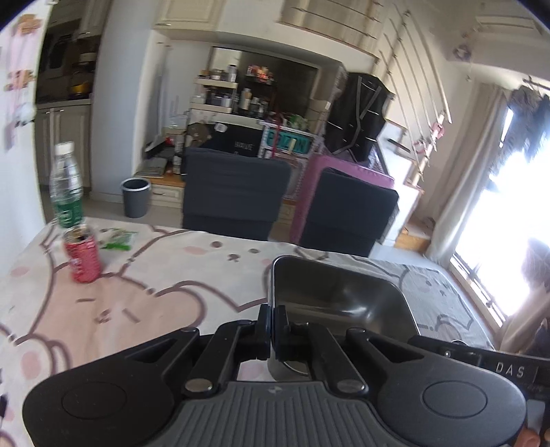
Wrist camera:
The red can at (83, 256) is how far from the camera? About 35 cm
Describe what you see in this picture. Your black gripper is at a dark, rounded-square container over a table with a patterned cloth, where a green bottle, a red can and a dark mug also stand, with chairs, cluttered shelves and a bright curtained window behind.
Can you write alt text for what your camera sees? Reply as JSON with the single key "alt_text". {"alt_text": "A black gripper at a dark container over a table with a patterned cloth, with a bottle, a can and a mug on it and chairs behind."}
For this image, determine the depth of the surface at (429, 169). About 252 cm
Depth estimate for the cartoon-print tablecloth at (165, 289), please. About 43 cm
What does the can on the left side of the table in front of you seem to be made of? Thin metal, probably aluminium
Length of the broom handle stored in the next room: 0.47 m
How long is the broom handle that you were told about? The broom handle is 0.47 m long.
